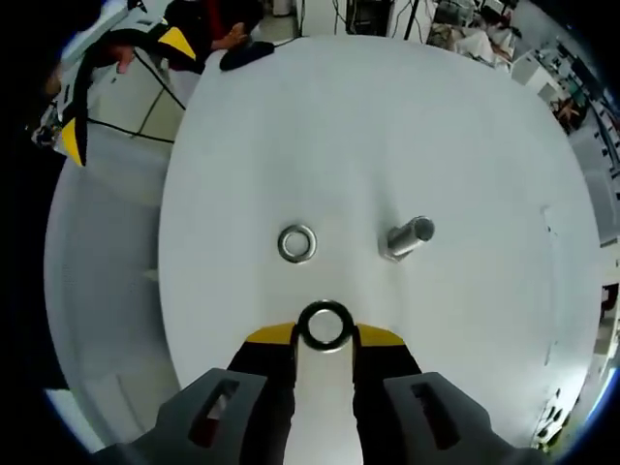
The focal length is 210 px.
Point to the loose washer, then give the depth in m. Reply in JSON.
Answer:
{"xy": [297, 243], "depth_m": 0.190}

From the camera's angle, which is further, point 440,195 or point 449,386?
point 440,195

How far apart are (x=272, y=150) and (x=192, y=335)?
225 mm

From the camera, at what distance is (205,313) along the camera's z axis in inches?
7.06

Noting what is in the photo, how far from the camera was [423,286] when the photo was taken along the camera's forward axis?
175 mm

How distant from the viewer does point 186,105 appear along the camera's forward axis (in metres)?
0.258

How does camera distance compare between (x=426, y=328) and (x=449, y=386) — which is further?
(x=426, y=328)

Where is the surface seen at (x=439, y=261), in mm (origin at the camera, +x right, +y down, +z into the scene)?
(121, 24, 179)

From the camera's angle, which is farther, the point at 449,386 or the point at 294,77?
the point at 294,77

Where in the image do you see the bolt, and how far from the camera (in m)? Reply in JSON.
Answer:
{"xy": [407, 237], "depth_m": 0.133}

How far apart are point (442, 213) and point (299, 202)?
0.491 feet

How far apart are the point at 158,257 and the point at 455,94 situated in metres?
0.514

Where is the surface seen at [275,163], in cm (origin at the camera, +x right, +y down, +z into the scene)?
(-4.5, -8.0, 20.9)

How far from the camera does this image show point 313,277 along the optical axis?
0.183 m

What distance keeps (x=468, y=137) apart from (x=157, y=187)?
17.53 inches

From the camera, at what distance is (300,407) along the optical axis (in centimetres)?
15.5

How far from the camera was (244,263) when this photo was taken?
0.188 meters

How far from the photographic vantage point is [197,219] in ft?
0.659

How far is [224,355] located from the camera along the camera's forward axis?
0.556 ft
